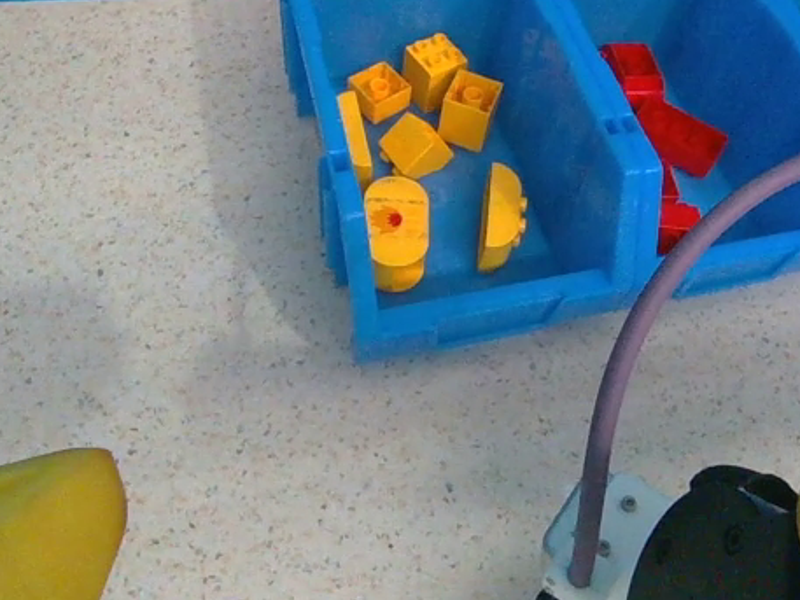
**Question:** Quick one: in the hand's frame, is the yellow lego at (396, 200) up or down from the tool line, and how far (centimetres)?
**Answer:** Down: 9.1cm

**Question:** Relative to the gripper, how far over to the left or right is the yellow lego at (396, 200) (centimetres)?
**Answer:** Left: 3.8cm

